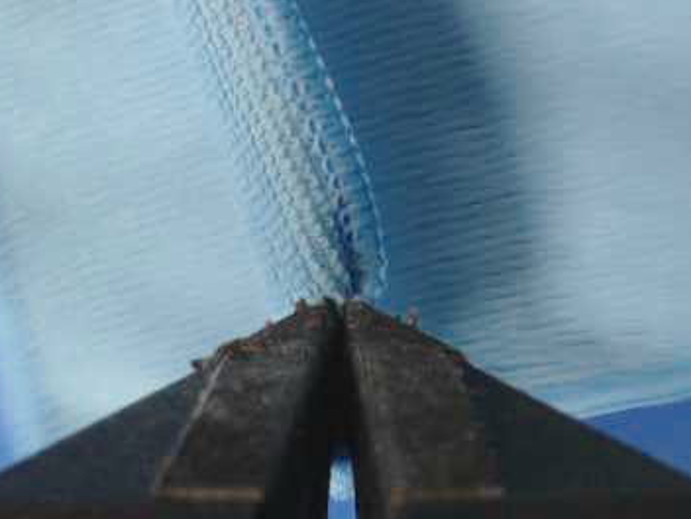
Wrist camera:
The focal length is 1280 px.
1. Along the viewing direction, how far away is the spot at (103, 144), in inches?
7.8 inches.
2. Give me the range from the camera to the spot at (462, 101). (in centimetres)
19.0 centimetres.
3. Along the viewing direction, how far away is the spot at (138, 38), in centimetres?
19.7 centimetres.
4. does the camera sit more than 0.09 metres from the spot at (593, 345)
Yes.
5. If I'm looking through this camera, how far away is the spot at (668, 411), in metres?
0.189 metres.
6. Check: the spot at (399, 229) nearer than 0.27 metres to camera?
Yes.
